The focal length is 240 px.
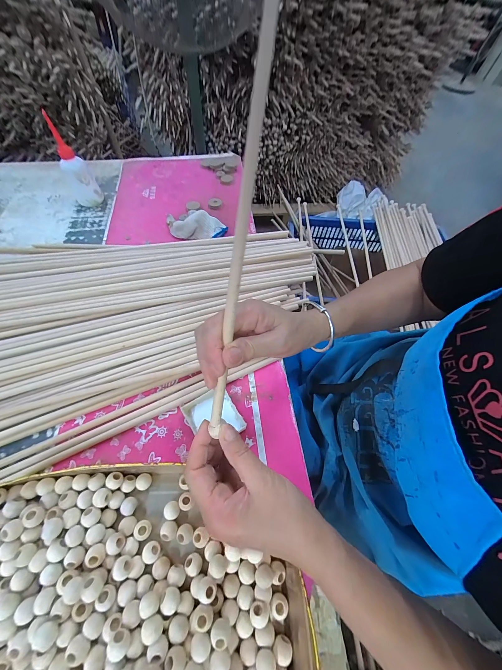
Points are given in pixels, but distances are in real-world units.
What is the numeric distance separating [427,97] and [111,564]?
6.413ft

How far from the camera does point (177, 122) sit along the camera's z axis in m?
1.137

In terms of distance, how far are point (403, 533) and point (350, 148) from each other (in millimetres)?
1611

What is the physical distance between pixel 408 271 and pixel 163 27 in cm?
147.7

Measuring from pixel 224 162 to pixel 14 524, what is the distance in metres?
0.861

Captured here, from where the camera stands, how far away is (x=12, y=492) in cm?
28.5

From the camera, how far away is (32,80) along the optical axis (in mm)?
811

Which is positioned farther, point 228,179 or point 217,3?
point 217,3

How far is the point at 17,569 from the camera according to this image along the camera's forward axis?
9.96 inches

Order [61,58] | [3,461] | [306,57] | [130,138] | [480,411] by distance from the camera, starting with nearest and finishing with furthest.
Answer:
[480,411] < [3,461] < [61,58] < [306,57] < [130,138]

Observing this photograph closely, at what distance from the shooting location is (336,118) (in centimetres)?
118.4

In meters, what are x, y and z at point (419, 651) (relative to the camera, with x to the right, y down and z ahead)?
(0.123, 0.232, 0.177)

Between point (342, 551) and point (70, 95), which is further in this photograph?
point (70, 95)

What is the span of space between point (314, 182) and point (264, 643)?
5.548ft

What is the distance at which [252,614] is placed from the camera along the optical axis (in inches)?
9.58

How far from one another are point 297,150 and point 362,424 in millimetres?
1464

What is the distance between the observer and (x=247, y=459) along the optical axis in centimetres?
21.8

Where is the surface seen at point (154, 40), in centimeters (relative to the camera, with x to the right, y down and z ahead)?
(-39.2, -120.0, 98.7)

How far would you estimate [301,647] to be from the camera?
0.768 ft

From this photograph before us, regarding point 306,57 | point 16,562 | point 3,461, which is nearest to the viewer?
point 16,562

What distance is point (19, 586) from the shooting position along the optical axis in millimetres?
247

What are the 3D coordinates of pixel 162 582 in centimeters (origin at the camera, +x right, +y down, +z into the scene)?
(-9.5, 26.6, 26.0)
